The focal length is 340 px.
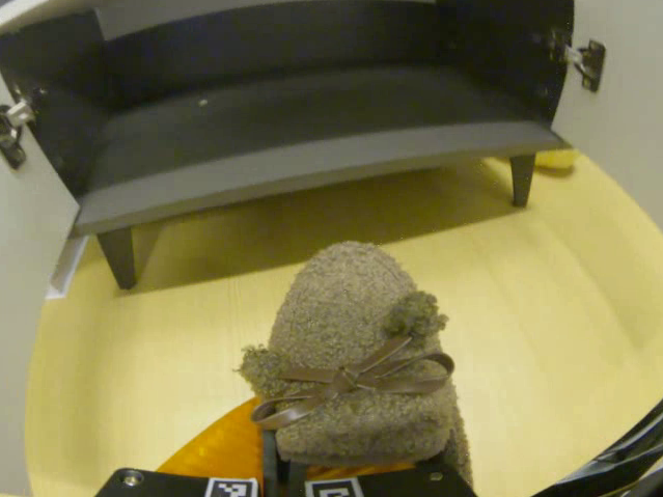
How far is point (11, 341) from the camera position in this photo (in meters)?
0.11

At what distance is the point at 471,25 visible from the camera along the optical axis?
312 millimetres

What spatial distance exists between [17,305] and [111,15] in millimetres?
386

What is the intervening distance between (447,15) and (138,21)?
40.9 centimetres

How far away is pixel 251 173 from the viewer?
0.24 m

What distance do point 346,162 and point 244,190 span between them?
0.265 feet

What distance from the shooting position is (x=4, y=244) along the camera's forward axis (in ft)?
0.40

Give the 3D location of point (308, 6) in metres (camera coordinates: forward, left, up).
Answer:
(0.302, 0.011, 0.333)

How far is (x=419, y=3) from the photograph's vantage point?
0.32 meters

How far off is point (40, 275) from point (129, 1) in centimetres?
36.7

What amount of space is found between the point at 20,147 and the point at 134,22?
268 millimetres

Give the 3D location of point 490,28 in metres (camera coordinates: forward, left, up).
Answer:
(0.291, -0.218, 0.303)

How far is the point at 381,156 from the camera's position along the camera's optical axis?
25.1cm

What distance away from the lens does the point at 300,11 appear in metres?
0.30

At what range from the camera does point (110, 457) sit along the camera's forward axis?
0.17 m

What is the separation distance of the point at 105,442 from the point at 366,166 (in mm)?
337

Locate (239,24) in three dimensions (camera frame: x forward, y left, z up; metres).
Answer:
(0.300, 0.097, 0.307)

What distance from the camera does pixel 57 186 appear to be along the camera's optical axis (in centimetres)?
18.4
